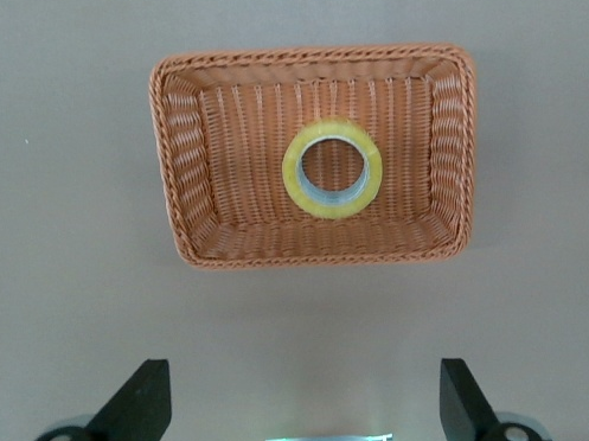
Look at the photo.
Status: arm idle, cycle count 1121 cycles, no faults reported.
> the tape at pixel (332, 204) broader than 23 cm
True or false?
false
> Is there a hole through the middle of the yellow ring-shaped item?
Yes, there is.
> From the camera, how far is the tape at pixel (332, 204) (cm)? No need to be exact. Number only.
53
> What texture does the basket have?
The basket has a woven, wicker-like texture with a braided rim.
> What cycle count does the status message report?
The status message reports 1121 cycles.
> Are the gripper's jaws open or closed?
The gripper's jaws are open, with a wide gap between them.
